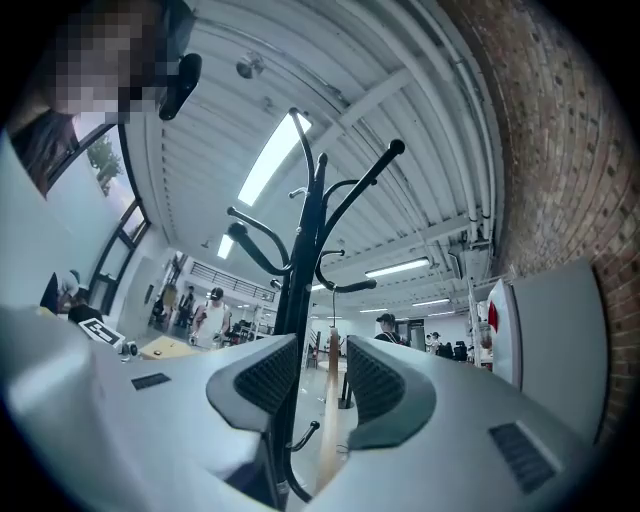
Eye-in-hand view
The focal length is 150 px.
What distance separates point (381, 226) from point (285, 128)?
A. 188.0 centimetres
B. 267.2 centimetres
A. 188.0 centimetres
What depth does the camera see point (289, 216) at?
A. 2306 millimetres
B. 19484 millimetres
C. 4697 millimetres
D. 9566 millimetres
A. 2306 millimetres
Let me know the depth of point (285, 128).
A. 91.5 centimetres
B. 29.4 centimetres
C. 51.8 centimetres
A. 91.5 centimetres
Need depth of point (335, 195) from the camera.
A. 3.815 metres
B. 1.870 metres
B. 1.870 metres
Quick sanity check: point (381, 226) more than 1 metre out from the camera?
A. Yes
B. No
A. Yes
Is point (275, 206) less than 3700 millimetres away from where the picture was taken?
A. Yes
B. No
A. Yes
